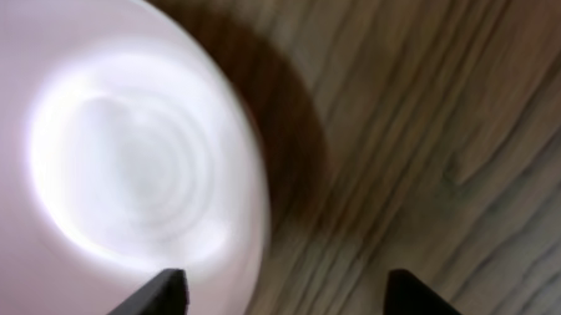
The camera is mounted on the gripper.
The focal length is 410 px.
Is the surface at 264,299 more in the foreground than the surface at 297,42? (yes/no) No.
Is the surface at 415,76 more in the foreground than the surface at 36,222? (yes/no) Yes.
How far back from the lens is the surface at 552,96? Tell me briefly. Looking through the camera, the surface at 552,96 is about 12.1 centimeters away.
Camera distance of the surface at 547,69? Tell me briefly. The range from the camera to the surface at 547,69 is 12.0 centimeters.
Need depth of the surface at 496,138 from the camera. Tell me briefly. Measured from the camera, the surface at 496,138 is 12.7 centimeters away.
